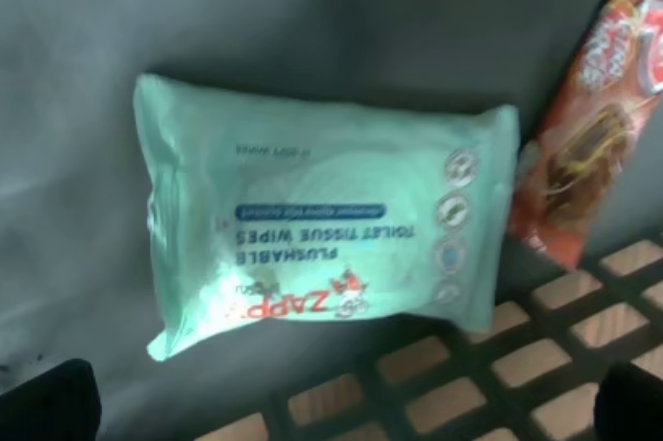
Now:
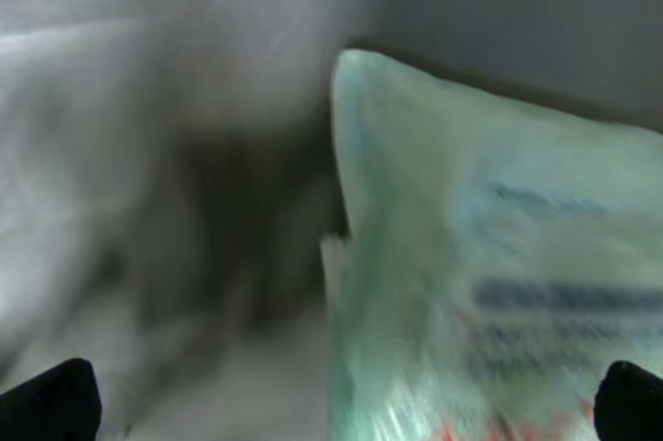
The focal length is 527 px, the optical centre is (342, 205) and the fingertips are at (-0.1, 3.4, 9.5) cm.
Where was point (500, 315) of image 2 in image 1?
[259, 227]
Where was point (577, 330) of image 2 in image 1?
[317, 233]
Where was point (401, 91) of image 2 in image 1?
[173, 94]
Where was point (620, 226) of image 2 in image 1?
[328, 163]
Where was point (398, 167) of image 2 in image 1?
[176, 140]
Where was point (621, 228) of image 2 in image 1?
[329, 164]
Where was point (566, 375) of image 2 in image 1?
[317, 263]
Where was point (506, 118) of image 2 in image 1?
[240, 106]
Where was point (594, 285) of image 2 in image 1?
[323, 203]
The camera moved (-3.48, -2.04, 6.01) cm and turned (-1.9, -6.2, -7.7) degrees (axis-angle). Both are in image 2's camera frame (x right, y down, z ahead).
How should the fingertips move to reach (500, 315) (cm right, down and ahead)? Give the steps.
Match in image 1: (259, 227)
Lens distortion: small
With the camera's turn undone = (259, 227) rotated by (1.9, 6.2, 7.7) degrees = (316, 202)
Parallax in x = 316 − 500 = -184 px
Pixels from centre = 316 − 342 = -26 px
Depth = (focal length × move right − pixels from centre × move ahead) / parallax = (527 × (-3.48) − (-26) × 6.01) / (-184) = (-1833.96 − (-156.26)) / (-184) = -1677.7 / (-184) = 9.1 cm
Right of the camera = (x − centre x) × depth / focal length = (500 − 342) × 9.1 / 527 = 2.7 cm
Down from the camera = (y − centre y) × depth / focal length = (315 − 205) × 9.1 / 527 = 1.9 cm
From the fingertips = (right, down, depth) − fingertips = (2.7, 1.9, 9.1) − (-0.1, 3.4, 9.5) = (2.8, -1.5, -0.4) cm
Between the fingers? maybe
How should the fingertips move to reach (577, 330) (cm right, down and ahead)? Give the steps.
Match in image 1: (317, 233)
Lens distortion: small
With the camera's turn undone = (317, 233) rotated by (1.9, 6.2, 7.7) degrees = (372, 216)
Parallax in x = 372 − 577 = -205 px
Pixels from centre = 372 − 342 = 30 px
Depth = (focal length × move right − pixels from centre × move ahead) / parallax = (527 × (-3.48) − 30 × 6.01) / (-205) = (-1833.96 − 180.3) / (-205) = -2014.26 / (-205) = 9.8 cm
Right of the camera = (x − centre x) × depth / focal length = (577 − 342) × 9.8 / 527 = 4.4 cm
Down from the camera = (y − centre y) × depth / focal length = (330 − 205) × 9.8 / 527 = 2.3 cm
From the fingertips = (right, down, depth) − fingertips = (4.4, 2.3, 9.8) − (-0.1, 3.4, 9.5) = (4.5, -1.1, 0.3) cm
Between the fingers? maybe
